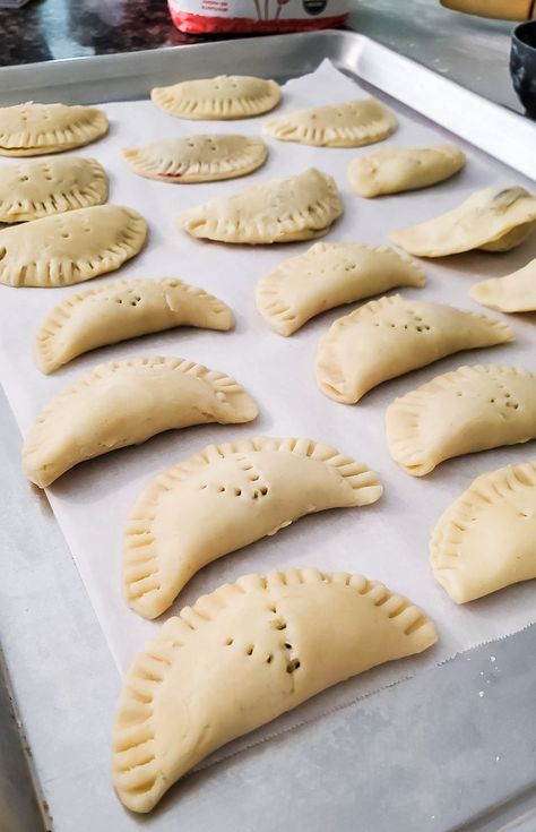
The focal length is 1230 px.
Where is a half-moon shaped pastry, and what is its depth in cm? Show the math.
Location: (249, 666)
Edge pixels: (113, 743), (389, 591)
Size in the image = sqrt((389 - 113)**2 + (743 - 591)**2) = 315 px
True size ~ 10.8 cm
Distance from the camera = focal length * true size / size in the image = 1230 * 10.8 / 315 = 42.2 cm
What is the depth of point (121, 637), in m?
0.438
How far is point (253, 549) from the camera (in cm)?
47.6
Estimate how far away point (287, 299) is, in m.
0.595
